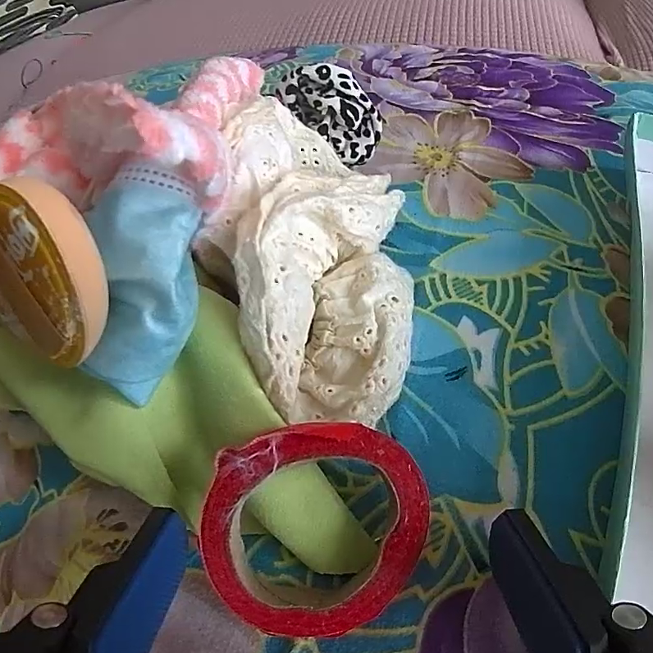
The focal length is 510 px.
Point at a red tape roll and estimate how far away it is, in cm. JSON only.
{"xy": [239, 468], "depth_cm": 11.7}
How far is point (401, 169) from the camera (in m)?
0.218
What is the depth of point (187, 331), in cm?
12.5
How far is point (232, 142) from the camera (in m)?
0.143
